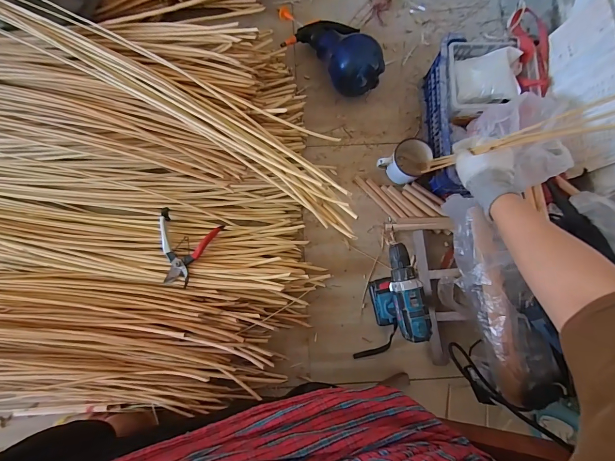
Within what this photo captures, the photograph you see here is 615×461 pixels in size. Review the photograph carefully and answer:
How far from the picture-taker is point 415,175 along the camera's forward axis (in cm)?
80.0

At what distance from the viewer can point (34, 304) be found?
70.4cm

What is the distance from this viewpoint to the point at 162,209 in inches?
29.62

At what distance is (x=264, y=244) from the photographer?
2.507 feet

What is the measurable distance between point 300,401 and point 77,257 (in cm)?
66.5

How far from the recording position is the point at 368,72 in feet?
2.447

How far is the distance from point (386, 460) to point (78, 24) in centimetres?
94.2

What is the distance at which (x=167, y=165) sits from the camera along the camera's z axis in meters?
0.698

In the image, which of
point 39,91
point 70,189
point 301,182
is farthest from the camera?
point 70,189

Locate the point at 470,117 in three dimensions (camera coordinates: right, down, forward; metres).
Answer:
(0.377, -0.261, 0.733)

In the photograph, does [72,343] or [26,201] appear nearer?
[72,343]

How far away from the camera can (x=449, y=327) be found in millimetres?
772

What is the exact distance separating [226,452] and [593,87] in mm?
867

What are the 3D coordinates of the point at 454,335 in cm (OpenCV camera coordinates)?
(35.5, 25.4, 76.3)

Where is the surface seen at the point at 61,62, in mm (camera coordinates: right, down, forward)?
(-498, -340, 643)

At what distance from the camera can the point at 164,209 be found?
753mm

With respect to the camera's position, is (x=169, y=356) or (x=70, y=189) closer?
(x=169, y=356)

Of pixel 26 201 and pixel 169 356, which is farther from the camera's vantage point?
pixel 26 201

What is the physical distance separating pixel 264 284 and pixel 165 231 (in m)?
0.268

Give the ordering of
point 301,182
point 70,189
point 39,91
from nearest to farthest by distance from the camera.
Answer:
point 301,182 < point 39,91 < point 70,189

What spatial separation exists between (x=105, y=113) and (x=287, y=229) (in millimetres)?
456

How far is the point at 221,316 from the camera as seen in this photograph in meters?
0.691
